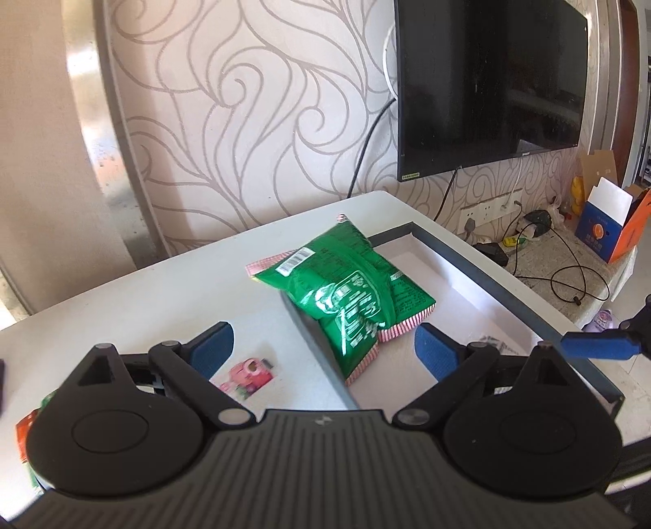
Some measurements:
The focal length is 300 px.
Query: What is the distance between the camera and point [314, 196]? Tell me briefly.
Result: It's roughly 592 mm from the lens.
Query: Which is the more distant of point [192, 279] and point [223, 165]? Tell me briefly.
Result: Probably point [223, 165].
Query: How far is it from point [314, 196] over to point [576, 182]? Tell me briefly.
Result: About 1294 mm.
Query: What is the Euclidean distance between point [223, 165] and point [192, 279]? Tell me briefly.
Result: Approximately 224 mm.
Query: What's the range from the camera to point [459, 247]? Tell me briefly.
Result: The depth is 369 mm.
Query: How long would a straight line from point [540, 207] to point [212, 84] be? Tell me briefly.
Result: The distance is about 1243 mm.
